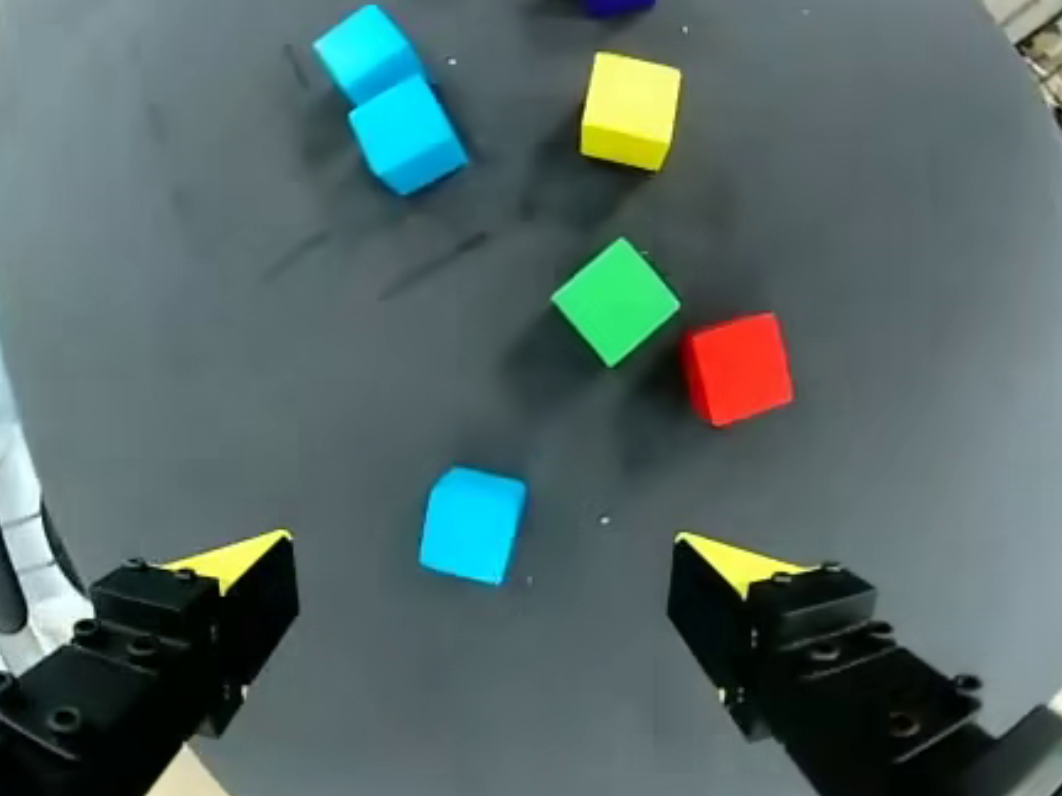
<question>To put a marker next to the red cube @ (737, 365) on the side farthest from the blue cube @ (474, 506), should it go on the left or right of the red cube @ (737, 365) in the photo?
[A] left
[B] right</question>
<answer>B</answer>
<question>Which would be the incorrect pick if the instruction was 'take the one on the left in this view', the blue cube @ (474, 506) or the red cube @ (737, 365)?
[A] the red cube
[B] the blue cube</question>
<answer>A</answer>
